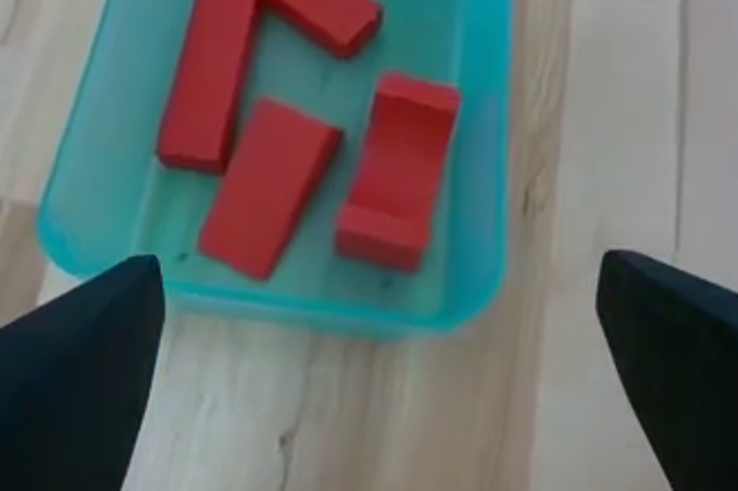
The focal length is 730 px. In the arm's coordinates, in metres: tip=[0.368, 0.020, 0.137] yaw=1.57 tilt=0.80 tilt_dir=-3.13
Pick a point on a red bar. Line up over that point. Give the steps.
Red bar: pixel (322, 5)
Where the gripper would land: (350, 409)
Offset right in the image ~ -0.009 m
Offset up in the image ~ 0.147 m
Image right, in the arm's axes = (cos(yaw), sin(yaw)) = (cos(1.57), sin(1.57)) = (0.001, 1.000)
Image up, in the arm's axes = (-sin(yaw), cos(yaw)) = (-1.000, 0.001)
Move = offset right * image right + offset up * image up = -0.009 * (0.001, 1.000) + 0.147 * (-1.000, 0.001) = (-0.147, -0.009) m
New position = tip + move = (0.368, 0.020) + (-0.147, -0.009) = (0.221, 0.011) m
Distance to move = sqrt((-0.147)**2 + (-0.009)**2) = 0.147 m
Lined up before the move (within 0.02 m)? 0.147 >= 0.02, so no
